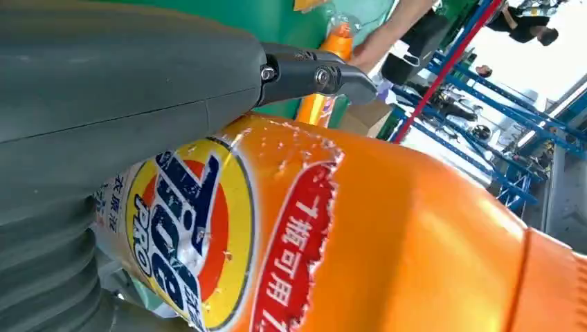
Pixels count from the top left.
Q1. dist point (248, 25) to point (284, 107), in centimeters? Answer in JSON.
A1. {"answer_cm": 24.2}

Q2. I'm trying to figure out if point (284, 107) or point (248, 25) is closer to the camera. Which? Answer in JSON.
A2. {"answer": "point (248, 25)"}

